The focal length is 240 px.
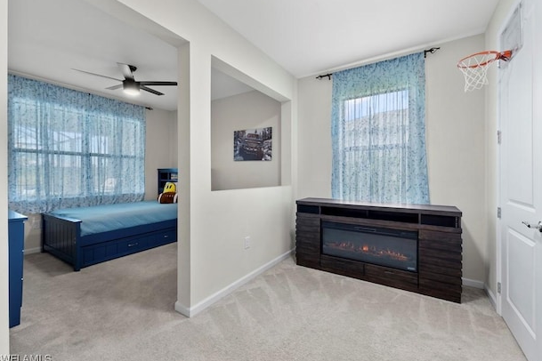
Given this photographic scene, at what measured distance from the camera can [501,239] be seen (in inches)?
78.2

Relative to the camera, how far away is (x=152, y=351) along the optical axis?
5.49 feet

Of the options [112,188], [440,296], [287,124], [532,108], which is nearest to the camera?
[532,108]

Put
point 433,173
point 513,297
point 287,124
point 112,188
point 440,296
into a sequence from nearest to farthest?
point 513,297, point 440,296, point 433,173, point 287,124, point 112,188

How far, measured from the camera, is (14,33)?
259 cm

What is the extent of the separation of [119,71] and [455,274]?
16.0 feet

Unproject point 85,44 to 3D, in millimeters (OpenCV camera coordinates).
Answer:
(-2134, -1570, 2822)

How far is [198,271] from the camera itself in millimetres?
2190

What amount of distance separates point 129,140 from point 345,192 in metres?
4.39

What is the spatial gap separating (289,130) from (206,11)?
1.84m

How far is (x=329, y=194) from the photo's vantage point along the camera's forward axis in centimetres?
350

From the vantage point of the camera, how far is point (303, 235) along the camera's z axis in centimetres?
318

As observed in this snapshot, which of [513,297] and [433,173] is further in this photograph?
[433,173]

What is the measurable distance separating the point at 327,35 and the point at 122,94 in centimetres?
394

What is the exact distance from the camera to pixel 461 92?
262 centimetres

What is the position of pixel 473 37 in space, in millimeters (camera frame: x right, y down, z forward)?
(2197, -1544, 2560)

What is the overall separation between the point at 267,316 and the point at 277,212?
1499 mm

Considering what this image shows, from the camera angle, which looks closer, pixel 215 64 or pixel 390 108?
pixel 215 64

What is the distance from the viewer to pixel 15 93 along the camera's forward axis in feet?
11.8

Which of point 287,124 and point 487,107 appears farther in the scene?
point 287,124

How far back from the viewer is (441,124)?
2719 millimetres

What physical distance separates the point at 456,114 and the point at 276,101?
241 cm

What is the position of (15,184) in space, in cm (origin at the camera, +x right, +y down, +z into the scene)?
(-374, 6, 361)
